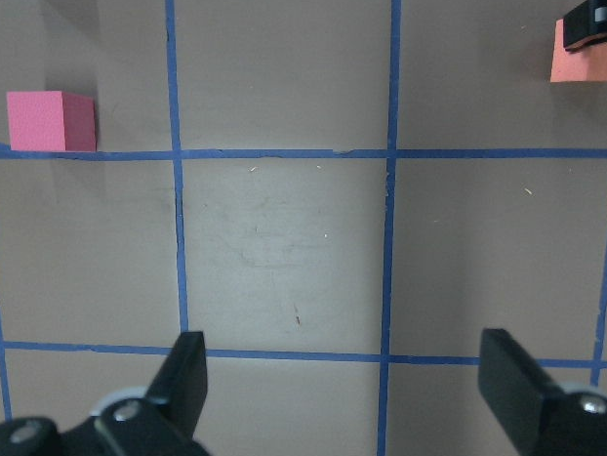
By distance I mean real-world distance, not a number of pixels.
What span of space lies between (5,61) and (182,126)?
0.217 metres

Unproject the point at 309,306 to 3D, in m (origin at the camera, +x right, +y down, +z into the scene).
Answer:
(0.007, 0.092, 0.535)

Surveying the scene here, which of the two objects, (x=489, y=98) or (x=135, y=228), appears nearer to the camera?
(x=489, y=98)

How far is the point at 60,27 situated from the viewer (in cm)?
50.7

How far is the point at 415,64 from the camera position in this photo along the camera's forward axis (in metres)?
0.479

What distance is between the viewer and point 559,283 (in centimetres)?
50.3

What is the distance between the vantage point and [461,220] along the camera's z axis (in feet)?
1.647

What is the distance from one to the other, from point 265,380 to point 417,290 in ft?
0.696

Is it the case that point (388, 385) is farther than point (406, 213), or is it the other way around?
point (388, 385)

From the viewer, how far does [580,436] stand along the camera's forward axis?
0.084 meters

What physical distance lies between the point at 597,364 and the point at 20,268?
27.19 inches

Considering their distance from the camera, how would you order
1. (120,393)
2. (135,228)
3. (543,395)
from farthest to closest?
(120,393) > (135,228) > (543,395)

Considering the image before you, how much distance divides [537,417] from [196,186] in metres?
0.462

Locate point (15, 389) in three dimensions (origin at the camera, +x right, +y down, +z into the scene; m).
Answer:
(-0.371, 0.207, 0.590)

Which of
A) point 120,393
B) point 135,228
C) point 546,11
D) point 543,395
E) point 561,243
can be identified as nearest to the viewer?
point 543,395

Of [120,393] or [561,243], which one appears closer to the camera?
[561,243]

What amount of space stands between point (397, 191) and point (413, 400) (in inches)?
9.87

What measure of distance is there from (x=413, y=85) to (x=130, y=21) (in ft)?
1.032

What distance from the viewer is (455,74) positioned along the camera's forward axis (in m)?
0.477

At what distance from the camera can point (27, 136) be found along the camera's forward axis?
470 mm

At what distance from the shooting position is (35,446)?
88 millimetres

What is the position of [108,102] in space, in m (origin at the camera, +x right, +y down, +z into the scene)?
(-0.219, -0.142, 0.516)

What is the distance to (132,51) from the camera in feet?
1.652
